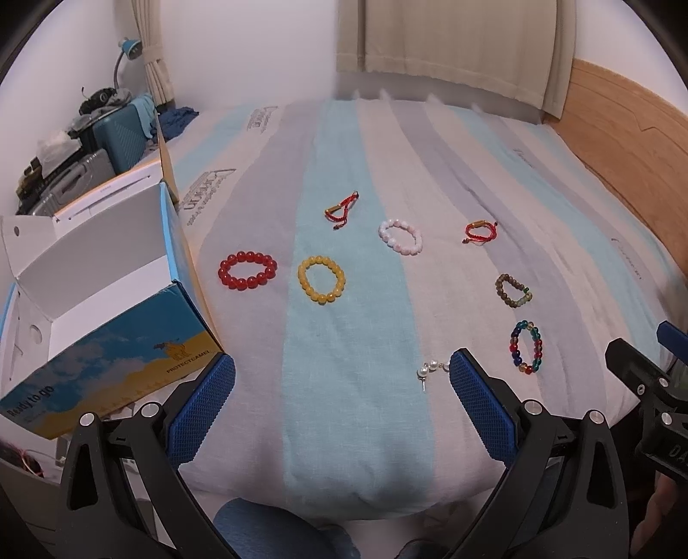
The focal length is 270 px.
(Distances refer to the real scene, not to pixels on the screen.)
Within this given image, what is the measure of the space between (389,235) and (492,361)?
221 mm

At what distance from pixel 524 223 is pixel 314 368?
47.6cm

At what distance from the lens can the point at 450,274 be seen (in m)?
0.335

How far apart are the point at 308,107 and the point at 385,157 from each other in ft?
1.907

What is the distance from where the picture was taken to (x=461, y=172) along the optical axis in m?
0.578

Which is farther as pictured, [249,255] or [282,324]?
[249,255]

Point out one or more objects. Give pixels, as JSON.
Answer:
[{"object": "blue lamp", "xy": [129, 47]}]

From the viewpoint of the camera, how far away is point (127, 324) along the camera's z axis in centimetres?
15.5

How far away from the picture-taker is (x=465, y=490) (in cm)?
16.8

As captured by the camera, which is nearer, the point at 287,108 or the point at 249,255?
the point at 249,255

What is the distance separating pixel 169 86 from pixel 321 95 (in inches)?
30.40

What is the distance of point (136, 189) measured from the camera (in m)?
0.432

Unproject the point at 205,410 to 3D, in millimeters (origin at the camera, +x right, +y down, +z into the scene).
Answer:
(-49, 46, 77)

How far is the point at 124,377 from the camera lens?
179mm

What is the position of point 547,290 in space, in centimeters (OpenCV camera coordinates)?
(31.5, 1.2, 31.8)

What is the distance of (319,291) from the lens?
0.319 meters

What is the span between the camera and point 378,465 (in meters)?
0.191

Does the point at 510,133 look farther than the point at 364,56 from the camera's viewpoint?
Yes
